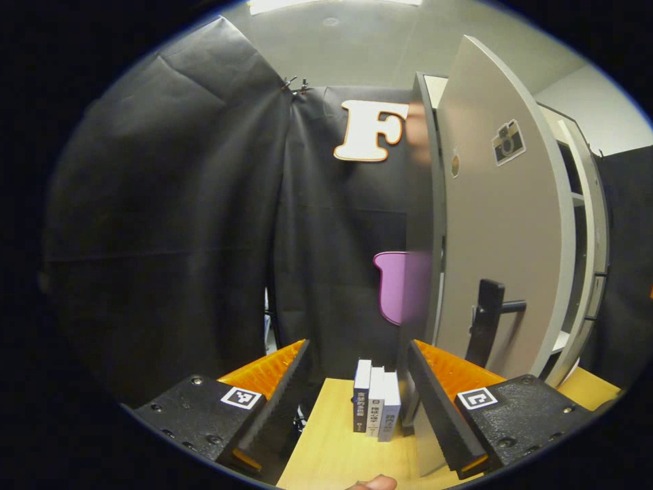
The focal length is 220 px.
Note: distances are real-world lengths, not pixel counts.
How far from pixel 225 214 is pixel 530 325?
52.8 centimetres

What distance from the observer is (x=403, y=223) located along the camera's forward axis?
2.114ft

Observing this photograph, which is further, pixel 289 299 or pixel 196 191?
pixel 289 299

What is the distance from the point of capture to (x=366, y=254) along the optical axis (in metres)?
0.681

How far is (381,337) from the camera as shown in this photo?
687 millimetres

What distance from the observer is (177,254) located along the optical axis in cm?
32.7

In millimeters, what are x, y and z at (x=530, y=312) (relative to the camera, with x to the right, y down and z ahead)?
(135, 52, 91)

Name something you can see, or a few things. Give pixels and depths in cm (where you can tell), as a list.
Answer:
- table (335,456)
- dark handle (490,320): 10.2 cm

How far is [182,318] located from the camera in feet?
1.056

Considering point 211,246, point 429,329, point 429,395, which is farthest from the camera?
point 211,246

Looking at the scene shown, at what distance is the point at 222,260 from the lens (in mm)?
442

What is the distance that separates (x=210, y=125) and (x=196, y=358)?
535 mm

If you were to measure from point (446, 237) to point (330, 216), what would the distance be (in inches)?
17.13

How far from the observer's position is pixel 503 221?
5.48 inches

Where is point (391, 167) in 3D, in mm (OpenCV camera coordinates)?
(201, -284, 636)

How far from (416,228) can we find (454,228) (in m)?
0.177

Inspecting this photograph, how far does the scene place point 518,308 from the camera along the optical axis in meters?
0.100

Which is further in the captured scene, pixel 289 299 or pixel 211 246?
pixel 289 299
